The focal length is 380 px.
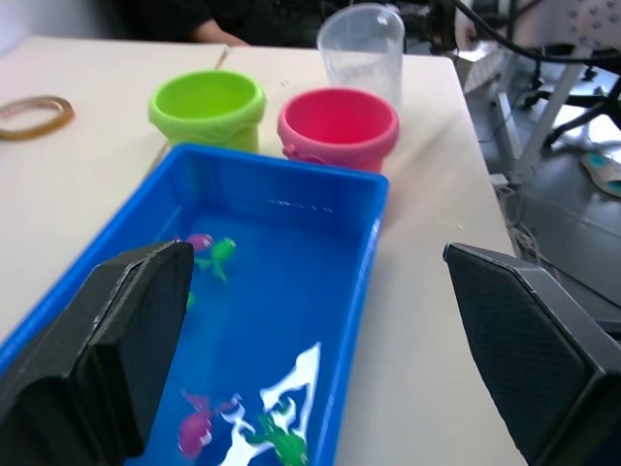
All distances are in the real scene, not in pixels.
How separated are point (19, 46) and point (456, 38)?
791 millimetres

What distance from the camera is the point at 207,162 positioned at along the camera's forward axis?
336 millimetres

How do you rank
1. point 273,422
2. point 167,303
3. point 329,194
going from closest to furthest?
point 167,303, point 273,422, point 329,194

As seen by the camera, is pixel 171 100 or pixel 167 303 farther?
pixel 171 100

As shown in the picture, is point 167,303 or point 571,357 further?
point 167,303

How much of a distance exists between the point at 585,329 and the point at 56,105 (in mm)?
668

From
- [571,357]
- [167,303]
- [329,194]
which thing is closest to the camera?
[571,357]

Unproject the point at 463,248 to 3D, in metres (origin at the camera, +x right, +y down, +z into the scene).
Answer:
(0.039, 0.004, 0.097)

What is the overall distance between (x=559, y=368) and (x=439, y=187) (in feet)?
1.28

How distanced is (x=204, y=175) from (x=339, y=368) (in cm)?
22.1

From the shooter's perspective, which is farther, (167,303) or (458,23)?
(458,23)

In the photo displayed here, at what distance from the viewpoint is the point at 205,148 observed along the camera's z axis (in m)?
0.33

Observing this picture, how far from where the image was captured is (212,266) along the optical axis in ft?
1.09

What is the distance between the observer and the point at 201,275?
1.084ft

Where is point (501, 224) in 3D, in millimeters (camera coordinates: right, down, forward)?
(197, -8, 388)

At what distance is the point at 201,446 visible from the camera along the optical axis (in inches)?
8.96

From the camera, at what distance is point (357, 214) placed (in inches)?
13.25

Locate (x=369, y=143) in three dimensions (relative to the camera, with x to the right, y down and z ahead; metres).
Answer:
(0.052, -0.077, 0.328)

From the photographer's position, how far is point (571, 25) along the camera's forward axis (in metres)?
0.32

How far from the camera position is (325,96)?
391mm

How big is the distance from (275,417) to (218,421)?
0.116 ft

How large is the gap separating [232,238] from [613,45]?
36.2 cm

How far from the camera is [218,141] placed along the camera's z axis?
35.2 centimetres
